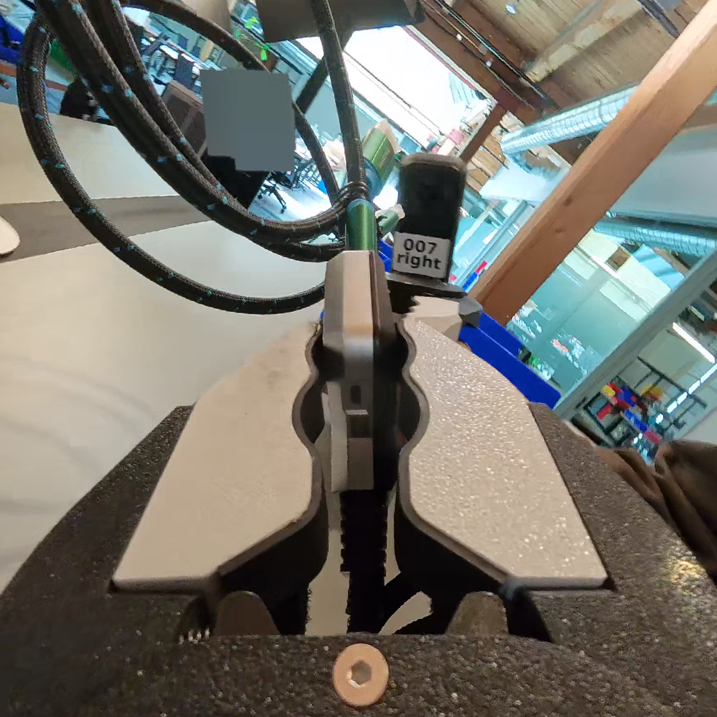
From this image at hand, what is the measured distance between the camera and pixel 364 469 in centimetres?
12.3

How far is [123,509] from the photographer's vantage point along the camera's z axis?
7.3 centimetres

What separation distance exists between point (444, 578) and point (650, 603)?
0.03 metres

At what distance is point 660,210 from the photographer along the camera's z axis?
3.69m

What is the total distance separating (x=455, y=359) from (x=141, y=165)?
1.936ft

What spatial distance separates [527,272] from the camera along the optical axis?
1840 millimetres

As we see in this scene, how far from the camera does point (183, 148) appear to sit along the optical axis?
0.10m

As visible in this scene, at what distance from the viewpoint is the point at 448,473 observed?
0.08 m

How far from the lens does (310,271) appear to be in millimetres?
669

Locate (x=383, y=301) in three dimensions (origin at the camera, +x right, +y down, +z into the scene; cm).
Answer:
(0.7, -1.5, 12.4)

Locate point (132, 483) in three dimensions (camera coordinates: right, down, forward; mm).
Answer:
(-37, 21, 77)

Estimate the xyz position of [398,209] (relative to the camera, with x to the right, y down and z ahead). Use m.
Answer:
(0.029, -0.103, 0.319)

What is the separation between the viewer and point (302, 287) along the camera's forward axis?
0.57m

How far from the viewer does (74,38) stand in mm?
83
